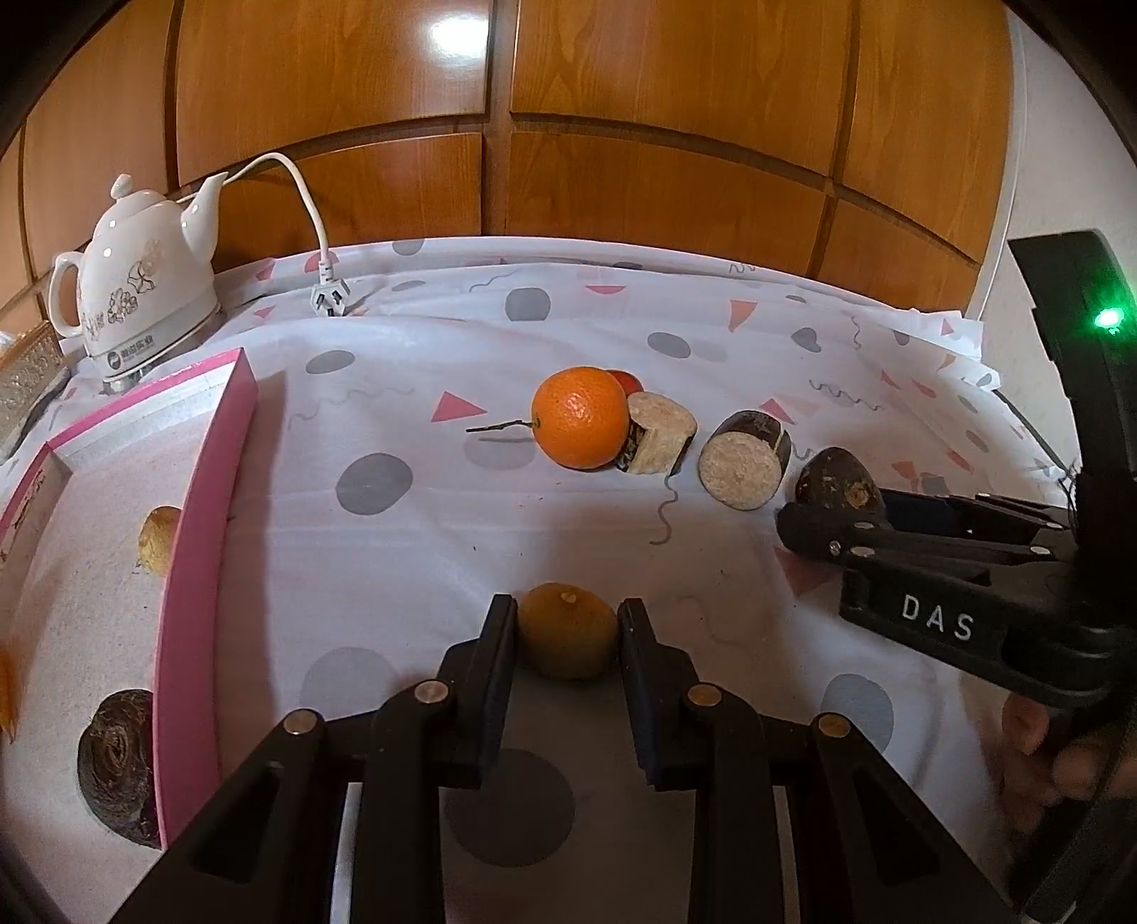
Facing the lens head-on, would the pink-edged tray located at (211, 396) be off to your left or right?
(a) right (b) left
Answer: (a)
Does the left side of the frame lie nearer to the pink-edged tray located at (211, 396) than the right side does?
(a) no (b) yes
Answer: (b)
